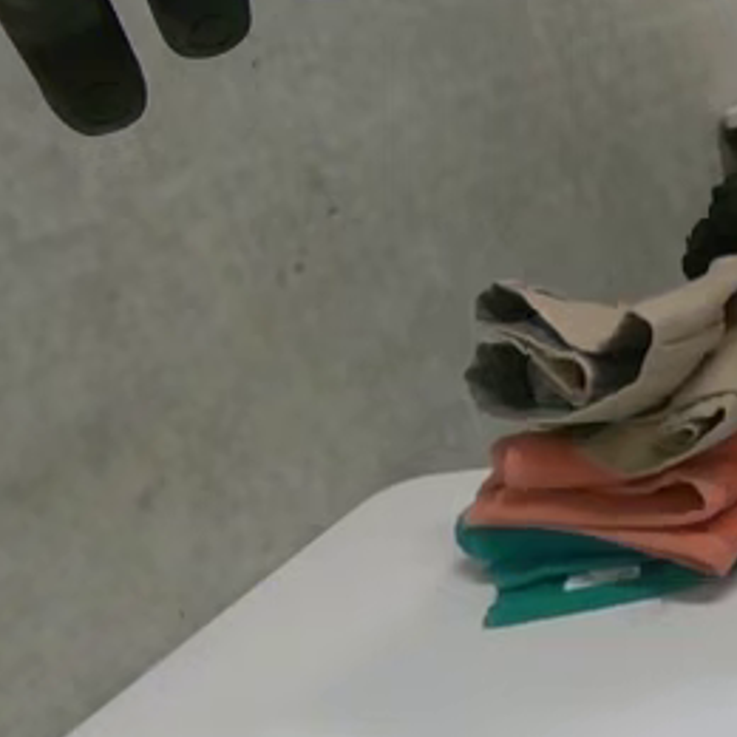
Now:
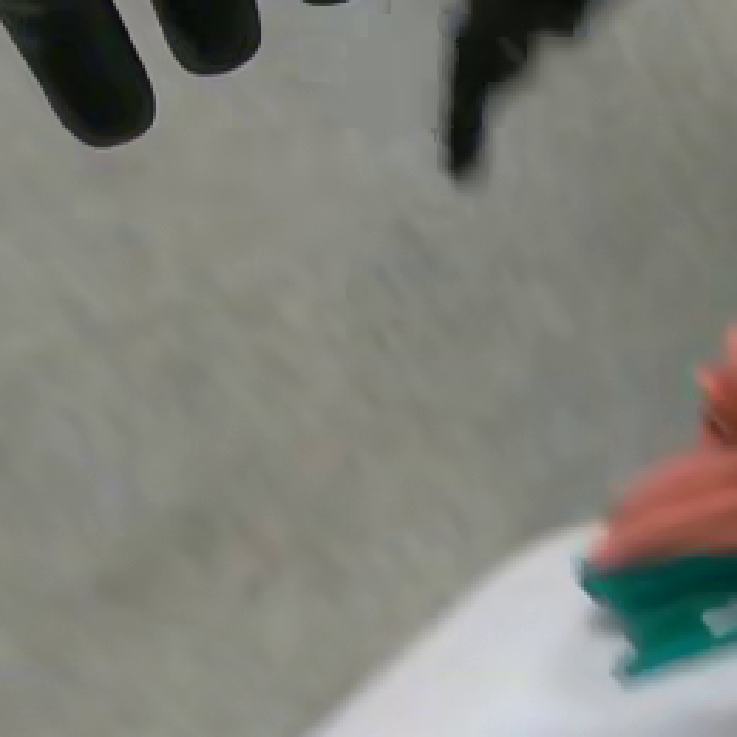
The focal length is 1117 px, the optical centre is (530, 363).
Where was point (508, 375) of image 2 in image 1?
[392, 321]
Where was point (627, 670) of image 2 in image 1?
[490, 614]
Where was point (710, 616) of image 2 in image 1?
[569, 582]
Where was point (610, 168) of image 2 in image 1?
[505, 131]
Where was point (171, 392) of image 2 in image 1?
[85, 311]
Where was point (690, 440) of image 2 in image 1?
hidden
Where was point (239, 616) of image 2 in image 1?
[129, 527]
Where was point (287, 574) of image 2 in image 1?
[176, 491]
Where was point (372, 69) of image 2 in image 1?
[299, 11]
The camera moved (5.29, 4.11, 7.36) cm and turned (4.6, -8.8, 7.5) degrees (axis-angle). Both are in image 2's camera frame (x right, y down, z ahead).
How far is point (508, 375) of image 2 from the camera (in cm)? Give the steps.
Match in image 1: (392, 321)
Lens distortion: small
With the camera's turn undone = (392, 321) rotated by (-4.6, 8.8, -7.5) degrees = (565, 418)
Shift in x = 565 - 508 = 57 px
Pixels from centre = 565 - 530 = 35 px
Depth = (focal length * move right - pixels from centre * move ahead) / shift = (1117 * 5.29 - 35 * 7.36) / 57 = (5908.93 - 257.6) / 57 = 5651.33 / 57 = 99.1 cm
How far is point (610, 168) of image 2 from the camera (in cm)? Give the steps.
Match in image 1: (505, 131)
Lens distortion: small
With the camera's turn undone = (505, 131) rotated by (-4.6, 8.8, -7.5) degrees = (652, 216)
Shift in y = 216 - 168 = 48 px
Pixels from centre = 216 - 363 = -147 px
Depth = (focal length * move down - pixels from centre * move ahead) / shift = (1117 * 4.11 - (-147) * 7.36) / 48 = (4590.87 - (-1081.92)) / 48 = 5672.79 / 48 = 118.2 cm
